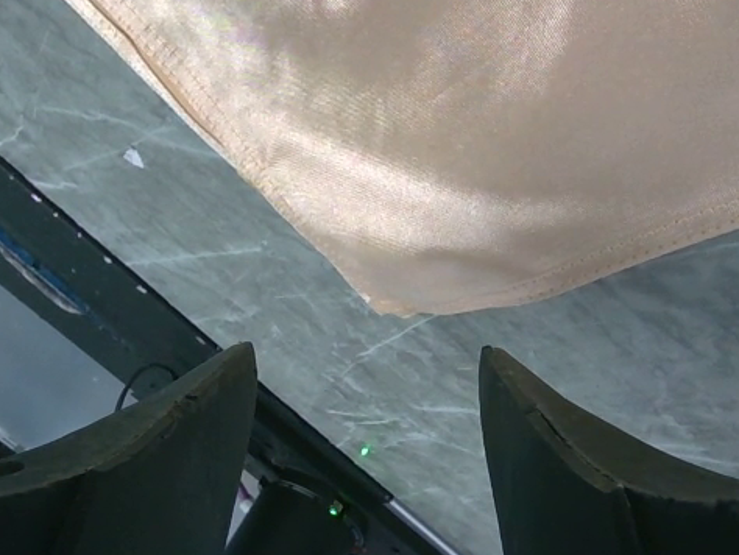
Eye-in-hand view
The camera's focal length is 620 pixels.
From the camera's point of view, which is nearer: the point at 365,496 or the napkin @ 530,86?
The napkin @ 530,86

Tell me which of the point at 236,300 and the point at 551,225 sits nearer to the lens.
The point at 551,225

When you look at this picture and think about how far things are from the camera, which would you say is nearer, the point at 557,97 or the point at 387,541?
The point at 557,97

Seen from the camera, which is farther off, the point at 287,471 or the point at 113,250?
The point at 287,471

Give me the direct distance from the point at 236,300 to the napkin @ 530,86. Report lengths in mm.
167 mm

what is distance between the point at 551,225 and the point at 365,496
Report lengths in mm.
227 mm

What is the true 3D distance from the point at 113,250 to the point at 387,541? Report lengths in mm.
224 mm

Not the pixel distance, the real one: how far is the point at 287,471 from the point at 557,97? Report lengths in mm.
268 mm

